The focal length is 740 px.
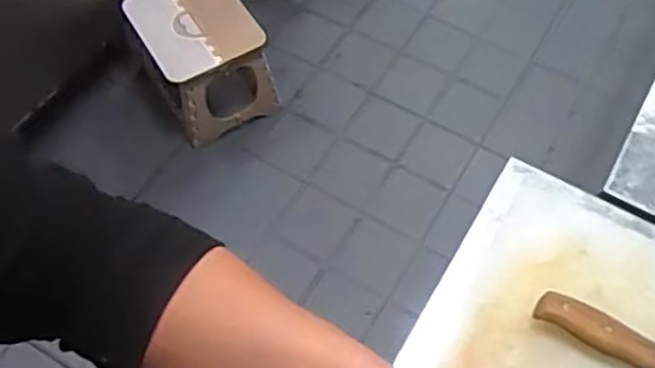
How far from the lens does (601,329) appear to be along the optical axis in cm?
65.0

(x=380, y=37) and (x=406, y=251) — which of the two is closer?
(x=406, y=251)

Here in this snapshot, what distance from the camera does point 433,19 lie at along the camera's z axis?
201.1 centimetres

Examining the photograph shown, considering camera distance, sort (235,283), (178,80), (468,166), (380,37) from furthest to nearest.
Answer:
(380,37)
(468,166)
(178,80)
(235,283)

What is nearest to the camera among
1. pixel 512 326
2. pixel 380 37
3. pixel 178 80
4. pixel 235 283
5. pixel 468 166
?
pixel 235 283

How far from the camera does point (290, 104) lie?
182.8cm

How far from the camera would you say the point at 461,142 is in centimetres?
179.5

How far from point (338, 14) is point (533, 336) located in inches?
56.34

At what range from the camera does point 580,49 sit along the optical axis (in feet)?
6.26

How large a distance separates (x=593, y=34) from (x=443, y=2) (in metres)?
0.41

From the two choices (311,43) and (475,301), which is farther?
(311,43)

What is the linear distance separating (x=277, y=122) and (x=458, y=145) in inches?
17.50

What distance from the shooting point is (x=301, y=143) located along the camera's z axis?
1778 millimetres

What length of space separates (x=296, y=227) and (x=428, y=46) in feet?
2.14

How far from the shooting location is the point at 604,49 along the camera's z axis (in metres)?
1.89

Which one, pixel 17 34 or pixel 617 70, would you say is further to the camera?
pixel 617 70

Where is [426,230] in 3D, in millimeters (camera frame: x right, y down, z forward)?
(222, 105, 1657)

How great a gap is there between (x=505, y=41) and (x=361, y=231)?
0.71 m

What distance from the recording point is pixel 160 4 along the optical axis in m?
1.65

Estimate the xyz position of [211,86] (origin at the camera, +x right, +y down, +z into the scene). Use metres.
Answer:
(-0.254, -0.213, 1.625)

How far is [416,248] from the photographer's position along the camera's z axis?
1631 millimetres

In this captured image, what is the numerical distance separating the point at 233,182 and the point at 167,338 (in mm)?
1332

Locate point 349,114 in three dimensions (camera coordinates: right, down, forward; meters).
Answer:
(0.055, -0.173, 1.831)
